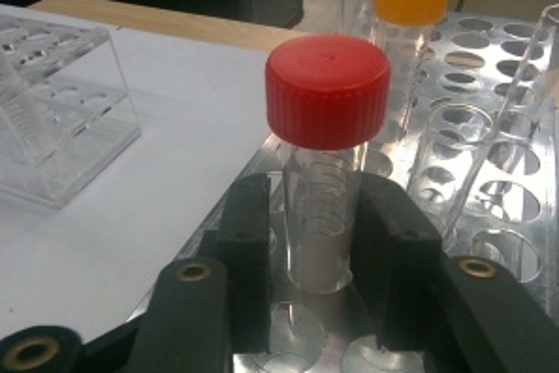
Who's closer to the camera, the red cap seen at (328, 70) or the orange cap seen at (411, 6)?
the red cap

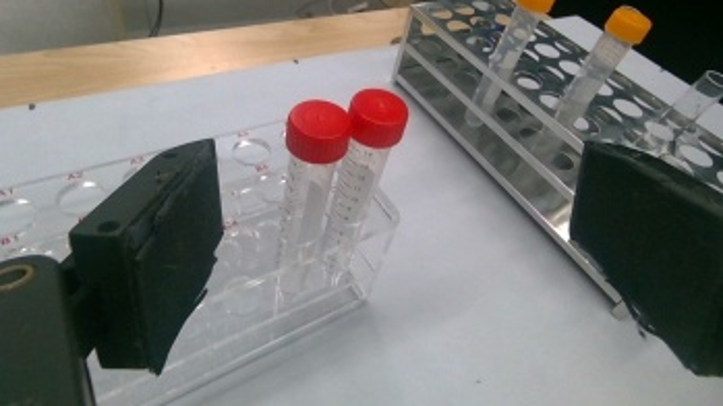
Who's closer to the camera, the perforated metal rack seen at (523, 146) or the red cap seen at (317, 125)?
the red cap

